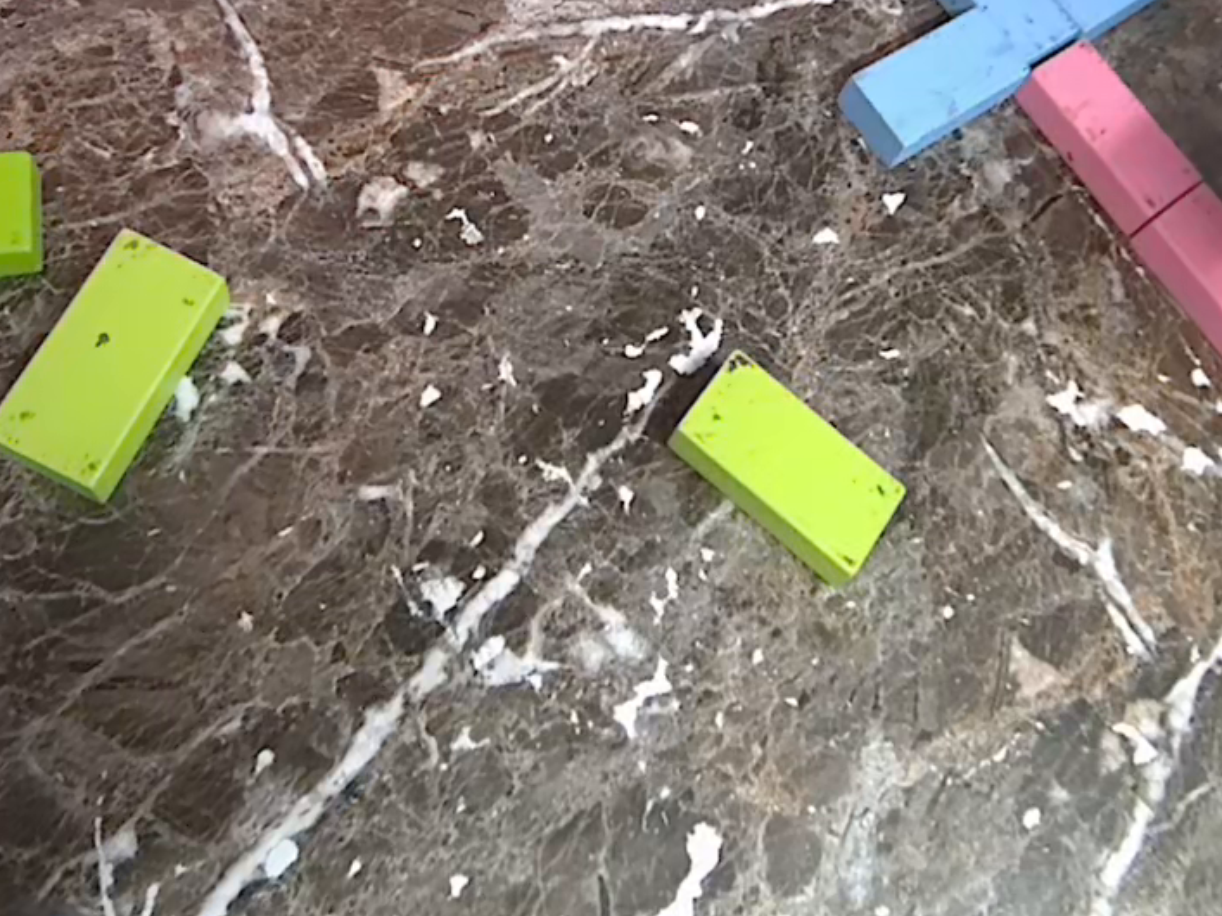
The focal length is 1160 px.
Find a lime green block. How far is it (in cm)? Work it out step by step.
Position in the image: (757, 445)
Edge pixels: (701, 395), (875, 542)
Size in the image = sqrt((875 - 701)**2 + (542 - 395)**2) = 228 px
Actual size ~ 6.0 cm
Distance from the camera = focal length * actual size / size in the image = 1160 * 6.0 / 228 = 30.5 cm
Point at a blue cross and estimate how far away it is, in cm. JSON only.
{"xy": [1024, 12], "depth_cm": 40.4}
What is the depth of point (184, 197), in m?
0.331
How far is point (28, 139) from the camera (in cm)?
32.8
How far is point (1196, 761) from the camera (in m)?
0.326
